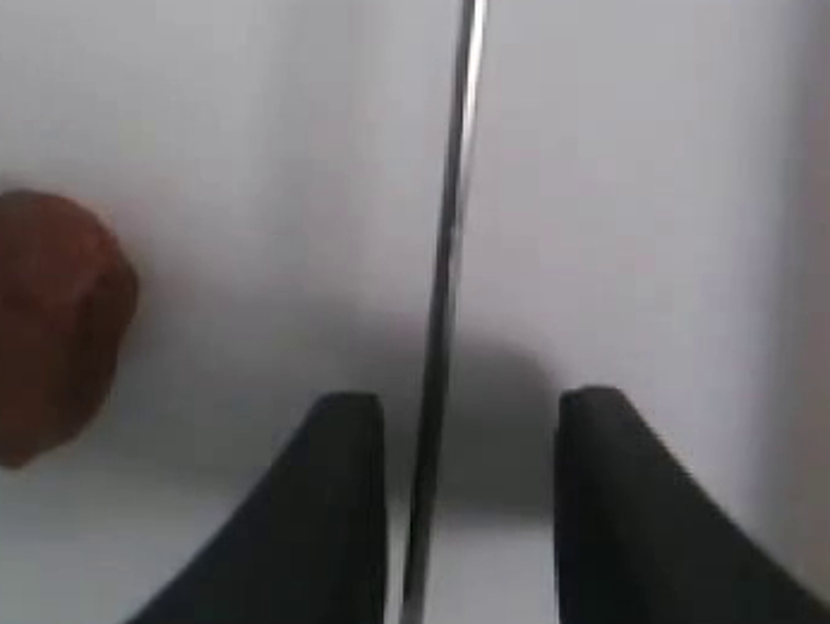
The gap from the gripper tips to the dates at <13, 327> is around 5 cm.
